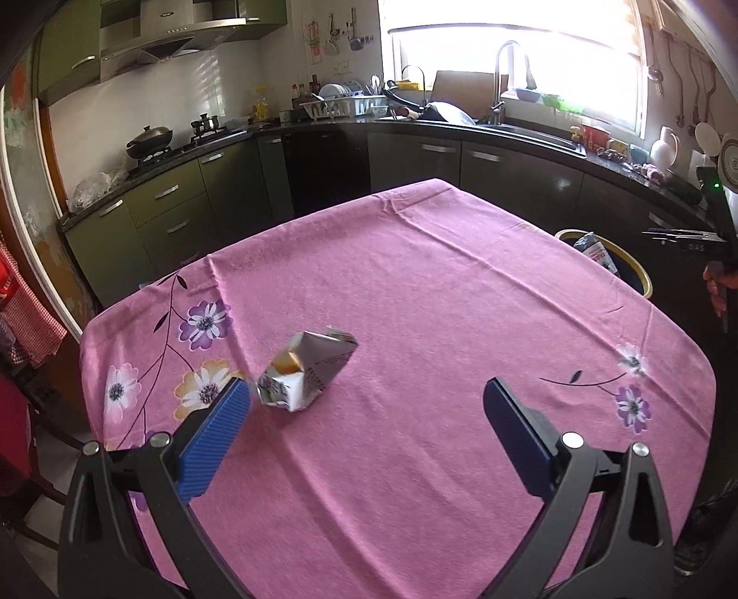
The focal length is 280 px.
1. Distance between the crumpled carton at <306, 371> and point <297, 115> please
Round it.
76 inches
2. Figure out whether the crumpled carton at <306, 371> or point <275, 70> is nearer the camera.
The crumpled carton at <306, 371>
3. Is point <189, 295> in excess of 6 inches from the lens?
Yes
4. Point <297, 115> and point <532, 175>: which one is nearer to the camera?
Point <532, 175>
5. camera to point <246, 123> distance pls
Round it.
63 inches
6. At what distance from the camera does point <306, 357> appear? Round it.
7 inches
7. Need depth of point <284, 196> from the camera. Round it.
63 inches
